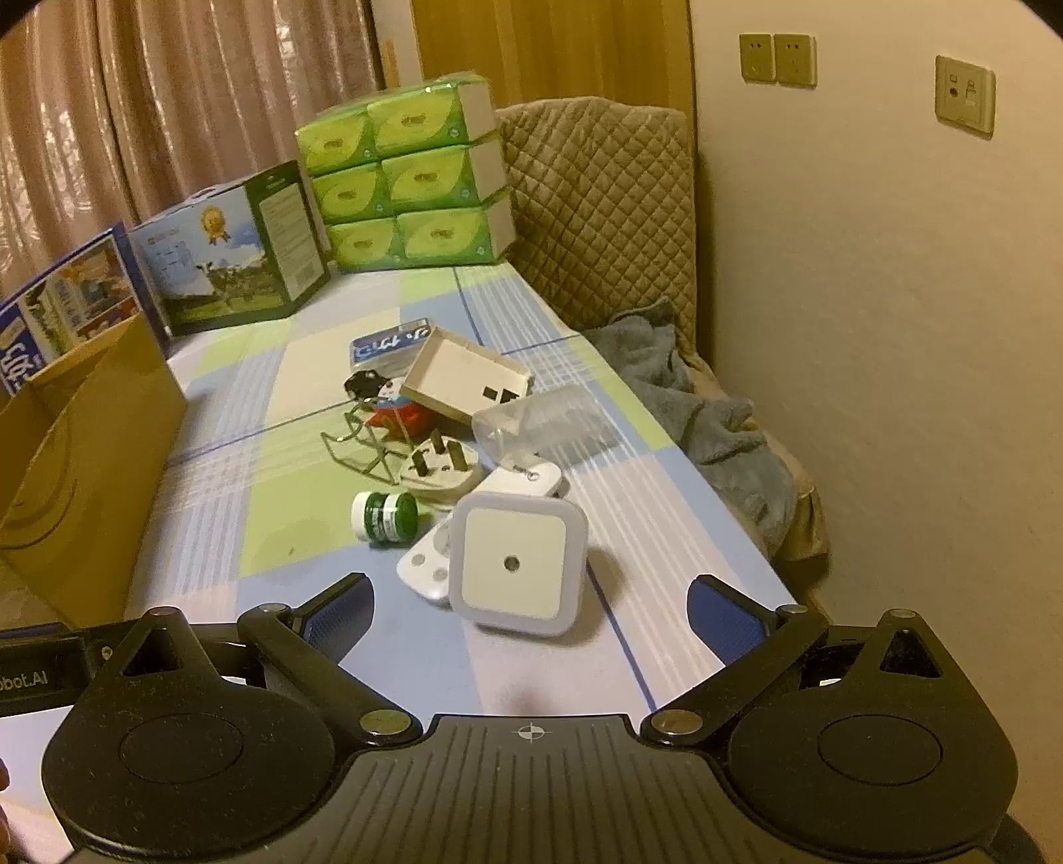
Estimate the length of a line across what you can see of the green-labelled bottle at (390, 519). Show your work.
True span ≈ 4.3 cm
Edges: (350, 519), (420, 519)
Span in pixels = 420 - 350 = 70 px
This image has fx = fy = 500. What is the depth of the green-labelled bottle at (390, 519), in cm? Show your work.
Distance from the camera = focal length × true span / span in pixels = 500 × 4.3 / 70 = 30.7 cm
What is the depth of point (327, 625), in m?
0.098
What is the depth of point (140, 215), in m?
1.054
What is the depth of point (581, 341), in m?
0.453
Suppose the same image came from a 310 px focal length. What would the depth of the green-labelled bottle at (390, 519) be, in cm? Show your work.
Distance from the camera = focal length × true span / span in pixels = 310 × 4.3 / 70 = 19.0 cm
